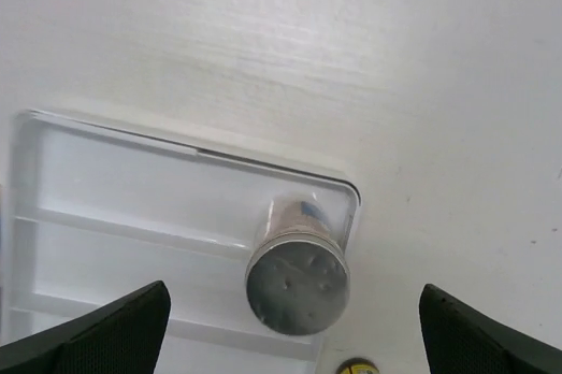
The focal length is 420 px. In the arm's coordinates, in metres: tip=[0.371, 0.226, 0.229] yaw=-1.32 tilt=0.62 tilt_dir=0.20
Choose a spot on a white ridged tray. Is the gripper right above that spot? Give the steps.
White ridged tray: at (111, 210)
Where the gripper would land: (293, 239)
Offset right in the image ≈ -0.156 m
Offset up in the image ≈ -0.010 m (as if seen from straight overhead; perspective puts the point's pixel above the landing spot)
Image right, in the arm's axes = (cos(yaw), sin(yaw)) = (cos(-1.32), sin(-1.32)) = (0.248, -0.969)
Image up, in the arm's axes = (-sin(yaw), cos(yaw)) = (0.969, 0.248)
Move = offset right * image right + offset up * image up = -0.156 * (0.248, -0.969) + (-0.010) * (0.969, 0.248) = (-0.048, 0.149) m
New position = tip + move = (0.371, 0.226) + (-0.048, 0.149) = (0.323, 0.375) m
Distance to move = sqrt((-0.048)^2 + 0.149^2) = 0.157 m
Lined up (within 0.02 m)? 0.157 >= 0.02, so no
